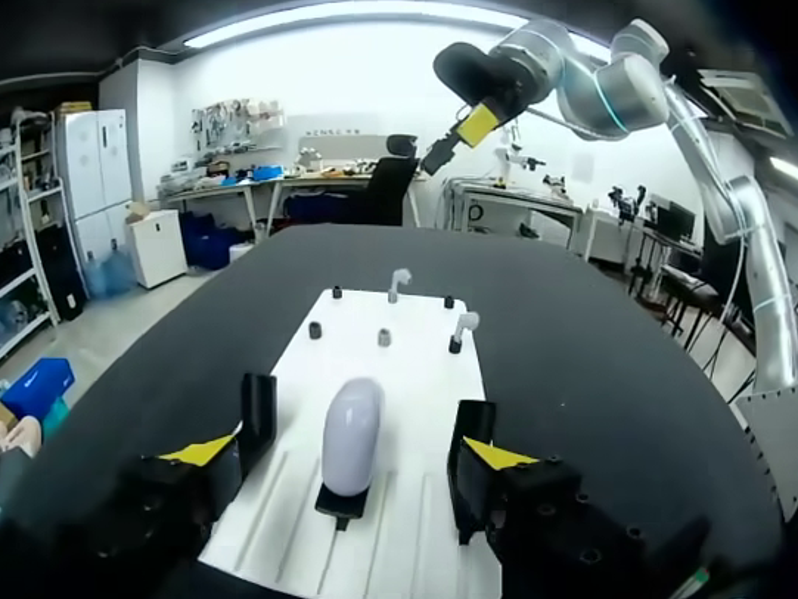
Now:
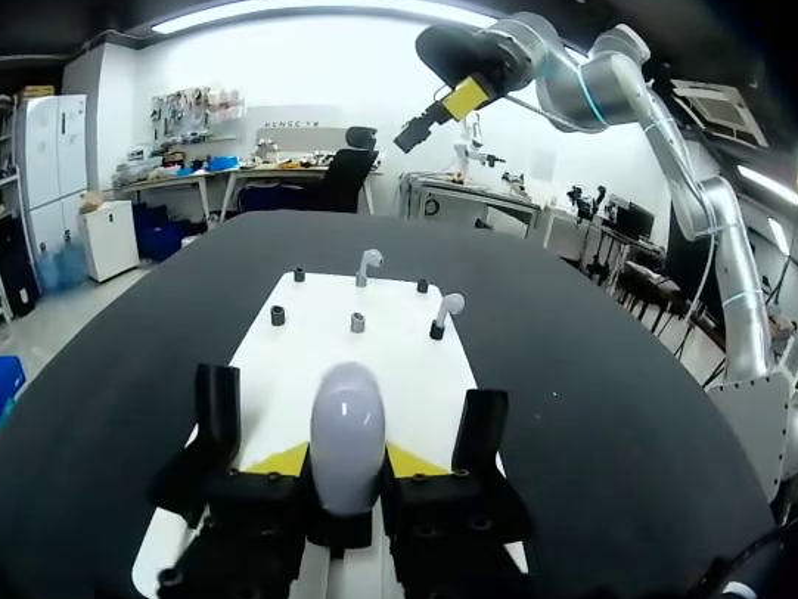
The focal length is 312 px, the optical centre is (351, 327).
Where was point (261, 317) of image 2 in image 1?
[301, 332]
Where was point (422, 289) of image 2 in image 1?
[449, 305]
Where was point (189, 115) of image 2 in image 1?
[230, 126]
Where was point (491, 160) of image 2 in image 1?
[532, 163]
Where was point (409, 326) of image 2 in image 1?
[431, 340]
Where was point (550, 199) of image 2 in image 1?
[592, 201]
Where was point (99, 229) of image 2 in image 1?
[146, 238]
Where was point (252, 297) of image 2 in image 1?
[294, 313]
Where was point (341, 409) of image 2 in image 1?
[347, 415]
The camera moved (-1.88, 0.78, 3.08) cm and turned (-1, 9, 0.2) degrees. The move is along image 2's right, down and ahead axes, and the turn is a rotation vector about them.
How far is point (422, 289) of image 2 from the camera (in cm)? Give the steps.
Match in image 1: (449, 305)
Lens distortion: small
Without the rotation = (449, 305) rotated by (1, -9, -0.2) degrees = (397, 300)
Disparity in x = 397 - 422 = -25 px
Pixels from centre = 397 - 351 = 46 px
Depth = (focal length * move right - pixels from centre * move ahead) / disparity = (312 * (-1.88) - 46 * 3.08) / (-25) = (-586.56 - 141.68) / (-25) = -728.24 / (-25) = 29.1 cm
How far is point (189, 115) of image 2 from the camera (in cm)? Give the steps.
Match in image 1: (230, 126)
Lens distortion: too large to triangulate
Depth ~ 239.7 cm
